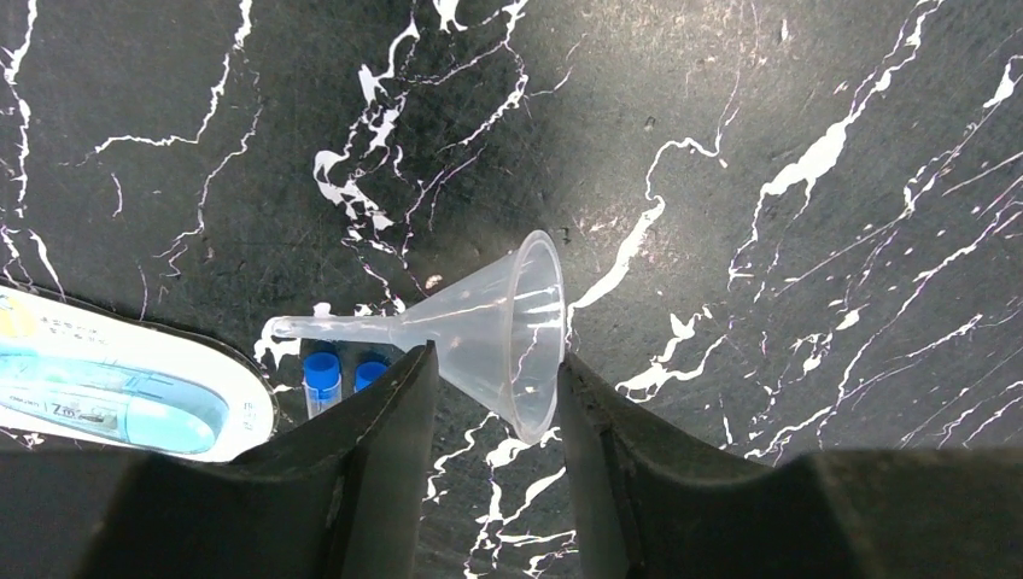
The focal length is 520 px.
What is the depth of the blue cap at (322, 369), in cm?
18.9
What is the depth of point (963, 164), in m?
0.161
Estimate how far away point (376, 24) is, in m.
0.141
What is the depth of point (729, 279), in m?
0.183
